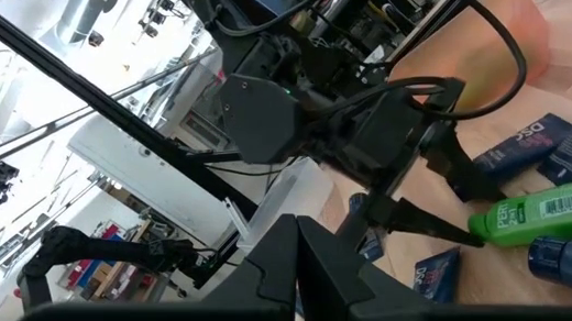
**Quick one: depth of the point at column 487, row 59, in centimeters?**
40.3 cm.

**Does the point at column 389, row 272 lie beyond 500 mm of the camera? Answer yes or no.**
no

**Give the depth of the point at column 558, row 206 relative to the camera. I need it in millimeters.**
Estimated at 244 mm.

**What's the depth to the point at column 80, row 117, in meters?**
4.587 m, roughly.

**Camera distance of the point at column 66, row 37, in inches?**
Looks like 162.4 in.

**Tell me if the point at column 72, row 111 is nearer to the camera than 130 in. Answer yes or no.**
no

